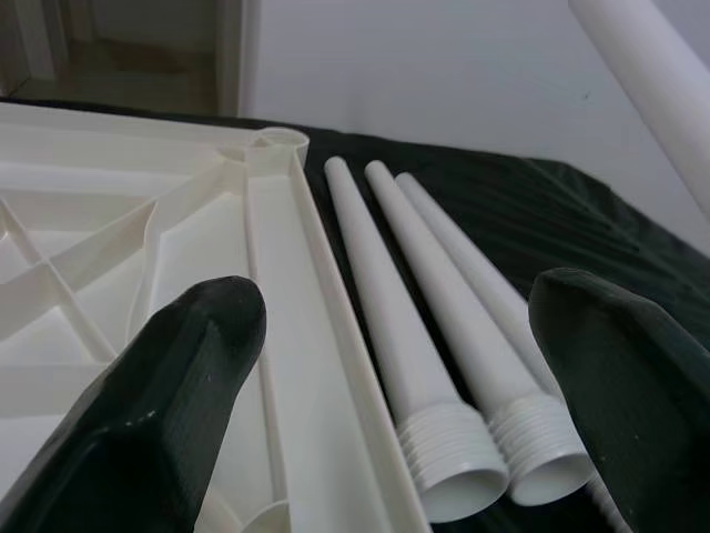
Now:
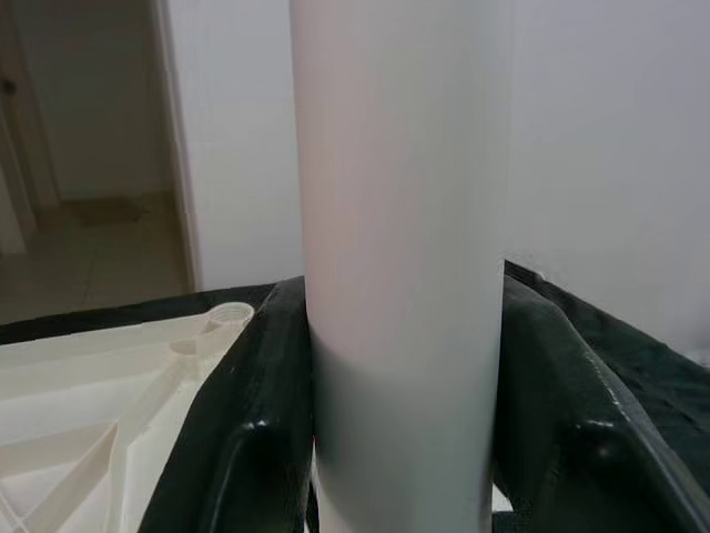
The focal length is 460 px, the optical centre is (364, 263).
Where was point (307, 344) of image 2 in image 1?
on the gripper
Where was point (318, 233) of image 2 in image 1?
moved
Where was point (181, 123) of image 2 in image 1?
out of view
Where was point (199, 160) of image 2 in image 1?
out of view
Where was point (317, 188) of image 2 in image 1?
moved
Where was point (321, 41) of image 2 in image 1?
out of view
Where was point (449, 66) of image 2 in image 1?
out of view
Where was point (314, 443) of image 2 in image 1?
on the gripper
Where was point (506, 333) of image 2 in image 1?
on the gripper
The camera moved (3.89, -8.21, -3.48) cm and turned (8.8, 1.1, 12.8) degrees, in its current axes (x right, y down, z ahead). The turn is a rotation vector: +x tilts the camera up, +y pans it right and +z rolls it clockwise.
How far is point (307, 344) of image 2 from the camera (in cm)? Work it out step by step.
In image 1: it moves with the camera, so can't triangulate
Depth by eye: about 7.1 cm
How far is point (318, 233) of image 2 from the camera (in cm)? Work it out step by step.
In image 1: it moved, so can't triangulate
Depth by eye: about 6.7 cm
